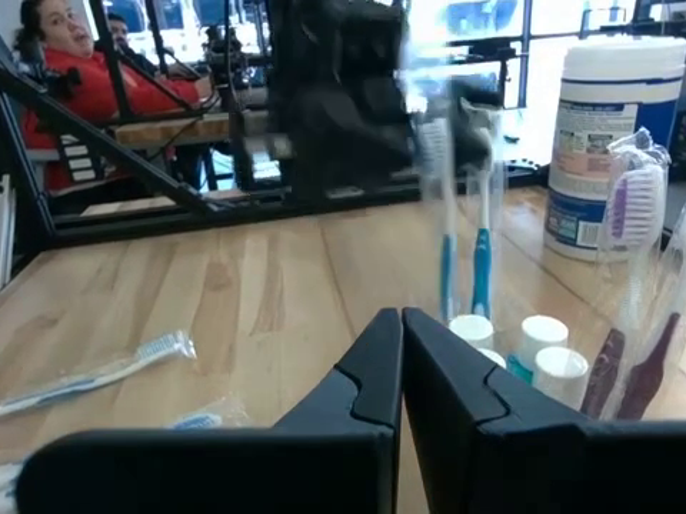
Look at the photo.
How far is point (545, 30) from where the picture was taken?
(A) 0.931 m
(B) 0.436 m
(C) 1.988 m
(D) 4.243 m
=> (D) 4.243 m
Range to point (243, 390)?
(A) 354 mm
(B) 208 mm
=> (A) 354 mm
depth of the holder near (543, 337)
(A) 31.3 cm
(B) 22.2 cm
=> (B) 22.2 cm
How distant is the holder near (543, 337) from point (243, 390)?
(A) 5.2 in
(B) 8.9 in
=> (B) 8.9 in
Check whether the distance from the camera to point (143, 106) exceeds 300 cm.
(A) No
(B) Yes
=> (A) No
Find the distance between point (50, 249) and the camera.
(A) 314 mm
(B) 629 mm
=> (B) 629 mm
